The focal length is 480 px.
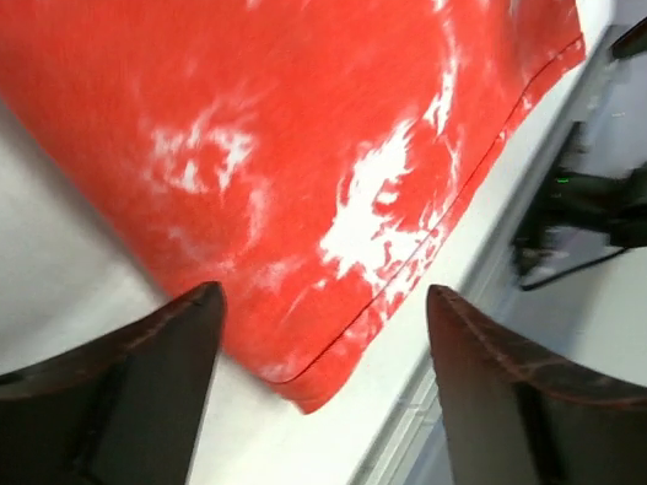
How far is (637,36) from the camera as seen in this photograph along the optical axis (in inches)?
9.62

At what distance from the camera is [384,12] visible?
18.9 cm

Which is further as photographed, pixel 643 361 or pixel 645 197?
pixel 643 361

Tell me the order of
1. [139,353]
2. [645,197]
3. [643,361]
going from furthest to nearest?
[643,361]
[645,197]
[139,353]

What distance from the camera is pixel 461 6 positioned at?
227 mm

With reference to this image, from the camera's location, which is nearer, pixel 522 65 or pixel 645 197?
pixel 522 65

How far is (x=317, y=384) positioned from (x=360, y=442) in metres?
0.138

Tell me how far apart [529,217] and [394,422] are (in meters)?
0.264

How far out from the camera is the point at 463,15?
231 mm

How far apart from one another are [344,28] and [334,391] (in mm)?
161

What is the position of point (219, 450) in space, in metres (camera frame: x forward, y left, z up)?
(0.231, 0.050, -0.099)

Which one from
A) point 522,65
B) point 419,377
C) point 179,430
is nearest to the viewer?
point 179,430

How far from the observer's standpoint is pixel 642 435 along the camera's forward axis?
4.5 cm

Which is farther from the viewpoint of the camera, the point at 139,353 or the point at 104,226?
the point at 104,226

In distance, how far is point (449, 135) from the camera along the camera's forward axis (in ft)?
0.812

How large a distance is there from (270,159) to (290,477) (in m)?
0.199

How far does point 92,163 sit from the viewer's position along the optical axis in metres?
0.136

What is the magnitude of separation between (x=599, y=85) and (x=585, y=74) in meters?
0.071

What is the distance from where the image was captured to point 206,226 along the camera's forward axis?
0.166 metres

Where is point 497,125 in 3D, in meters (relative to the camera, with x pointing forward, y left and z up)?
(0.291, -0.107, 0.072)

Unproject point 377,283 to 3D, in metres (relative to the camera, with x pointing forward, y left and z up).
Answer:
(0.232, -0.026, -0.020)

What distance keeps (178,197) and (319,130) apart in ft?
0.196

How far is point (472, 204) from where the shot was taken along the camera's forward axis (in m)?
0.386
